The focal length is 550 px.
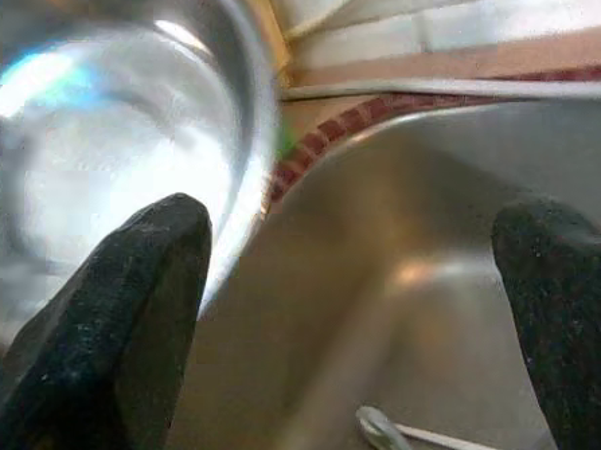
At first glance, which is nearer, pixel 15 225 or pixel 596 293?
pixel 596 293

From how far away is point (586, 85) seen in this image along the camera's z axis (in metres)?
0.31

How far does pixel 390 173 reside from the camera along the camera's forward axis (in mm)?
395

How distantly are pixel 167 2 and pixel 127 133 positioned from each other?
0.159 feet

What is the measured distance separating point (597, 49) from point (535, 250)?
0.32m

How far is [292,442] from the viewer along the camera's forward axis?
351 mm

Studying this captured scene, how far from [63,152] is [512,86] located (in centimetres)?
26.7

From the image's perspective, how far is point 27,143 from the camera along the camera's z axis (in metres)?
0.20

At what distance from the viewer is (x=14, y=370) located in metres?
0.06

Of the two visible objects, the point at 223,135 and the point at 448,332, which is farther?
the point at 448,332

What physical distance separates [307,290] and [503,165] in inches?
6.24

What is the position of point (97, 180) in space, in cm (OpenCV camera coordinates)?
(-7.3, -1.6, 19.2)

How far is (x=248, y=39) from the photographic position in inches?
6.25

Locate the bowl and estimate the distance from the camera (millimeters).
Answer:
(75,165), 196 millimeters

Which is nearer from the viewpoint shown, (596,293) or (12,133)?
(596,293)

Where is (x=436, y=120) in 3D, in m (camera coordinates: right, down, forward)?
(0.094, -0.073, 0.368)

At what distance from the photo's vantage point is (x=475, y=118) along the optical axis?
1.158ft

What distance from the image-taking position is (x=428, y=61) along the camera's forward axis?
41.9cm
